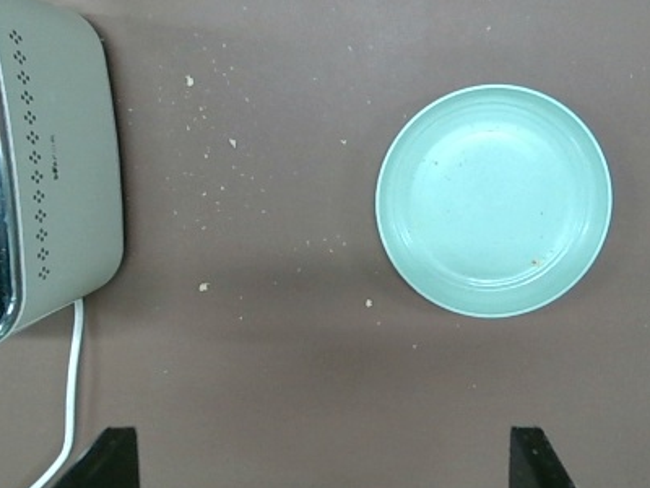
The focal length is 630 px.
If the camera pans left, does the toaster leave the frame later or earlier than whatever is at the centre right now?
later
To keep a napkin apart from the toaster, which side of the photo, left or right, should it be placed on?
right
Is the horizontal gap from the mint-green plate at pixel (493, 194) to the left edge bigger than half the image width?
yes
